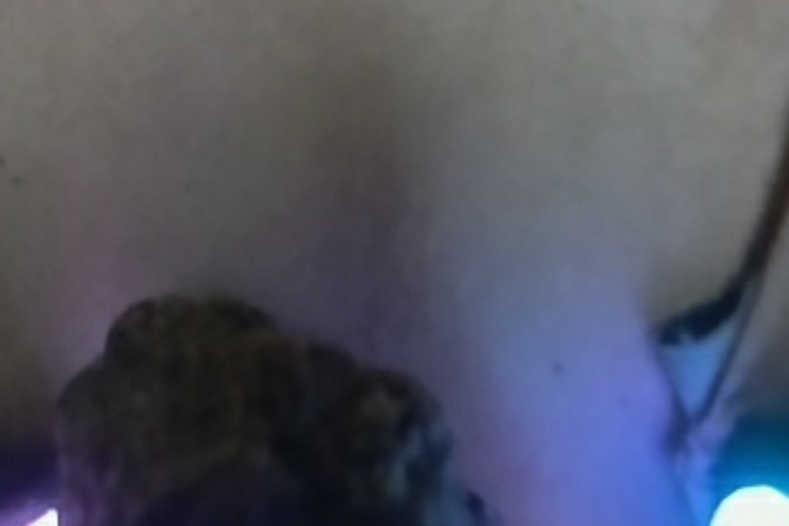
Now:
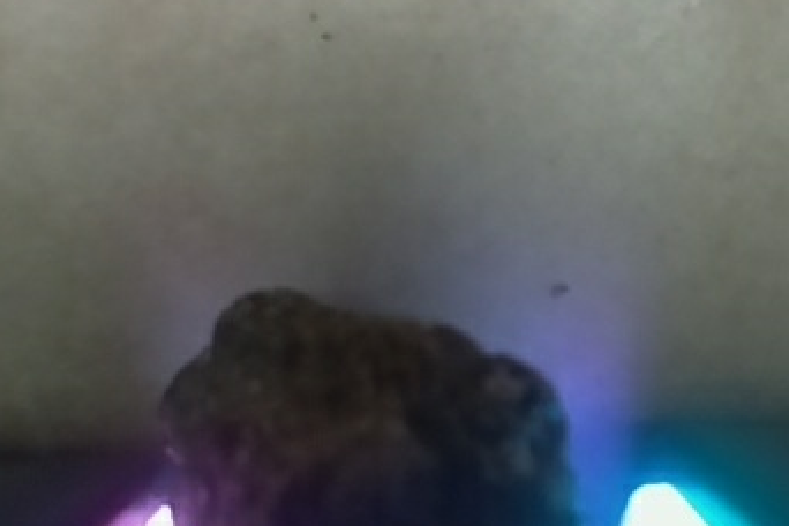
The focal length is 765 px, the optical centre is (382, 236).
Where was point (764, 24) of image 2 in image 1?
[480, 153]
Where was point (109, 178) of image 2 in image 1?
out of view
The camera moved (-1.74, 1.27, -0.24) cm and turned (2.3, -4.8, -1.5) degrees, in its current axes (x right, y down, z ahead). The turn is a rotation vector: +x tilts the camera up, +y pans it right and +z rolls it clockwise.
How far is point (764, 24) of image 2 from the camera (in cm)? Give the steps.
In image 1: (480, 153)
Lens distortion: too large to triangulate
Depth ≈ 5.7 cm
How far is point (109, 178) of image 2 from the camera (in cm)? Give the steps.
In image 1: out of view, so can't triangulate
Depth ≈ 6.0 cm
